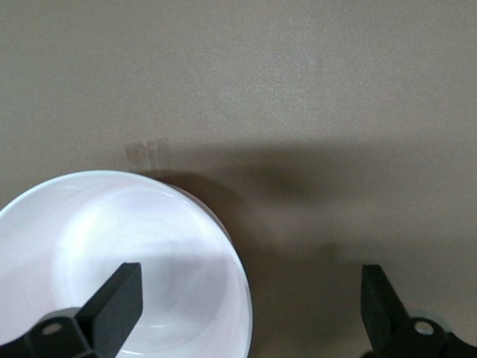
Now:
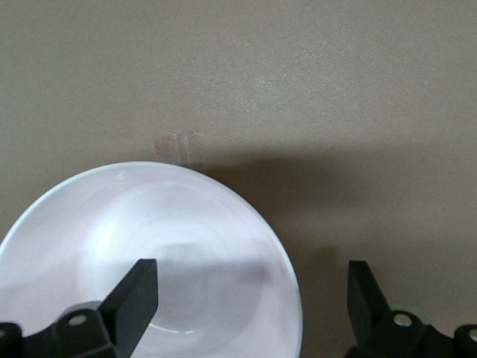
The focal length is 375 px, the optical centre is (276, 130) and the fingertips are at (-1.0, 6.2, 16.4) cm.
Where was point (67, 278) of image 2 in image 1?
[41, 273]
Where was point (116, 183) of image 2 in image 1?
[87, 188]
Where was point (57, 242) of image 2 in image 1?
[30, 241]
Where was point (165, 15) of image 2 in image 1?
[137, 29]
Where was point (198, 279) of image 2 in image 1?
[166, 276]
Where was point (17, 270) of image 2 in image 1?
out of view
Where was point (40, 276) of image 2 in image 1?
[14, 271]
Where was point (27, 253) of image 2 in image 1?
out of view
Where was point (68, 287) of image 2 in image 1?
[42, 281]
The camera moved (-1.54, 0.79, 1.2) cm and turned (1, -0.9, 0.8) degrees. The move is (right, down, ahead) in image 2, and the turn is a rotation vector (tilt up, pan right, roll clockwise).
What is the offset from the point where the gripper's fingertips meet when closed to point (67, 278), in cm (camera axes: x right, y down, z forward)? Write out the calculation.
Match in image 1: (41, 273)
Lens distortion: small, but the point shifts too little to triangulate reliably
Depth by eye ≈ 17.2 cm
Right of the camera ≈ -9.7 cm
Down from the camera ≈ 6.9 cm
Offset = (right, down, depth) − fingertips = (-9.7, 6.9, 17.2) − (-1.0, 6.2, 16.4) = (-8.7, 0.7, 0.8) cm
Between the fingers? no
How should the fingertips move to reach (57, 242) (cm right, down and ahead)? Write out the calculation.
Match in image 1: (30, 241)
Lens distortion: small
With the camera's turn undone = (30, 241) rotated by (-1, 0.9, -0.8) degrees = (39, 250)
Parallax in x = 39 − 57 = -18 px
Pixels from centre = 39 − 276 = -237 px
Depth = (focal length × move right − pixels from centre × move ahead) ÷ parallax = (375 × (-1.54) − (-237) × 1.2) ÷ (-18) = (-577.5 − (-284.4)) ÷ (-18) = -293.1 ÷ (-18) = 16.3 cm
Right of the camera ≈ -9.7 cm
Down from the camera ≈ 4.9 cm
Offset = (right, down, depth) − fingertips = (-9.7, 4.9, 16.3) − (-1.0, 6.2, 16.4) = (-8.7, -1.3, -0.1) cm
Between the fingers? no
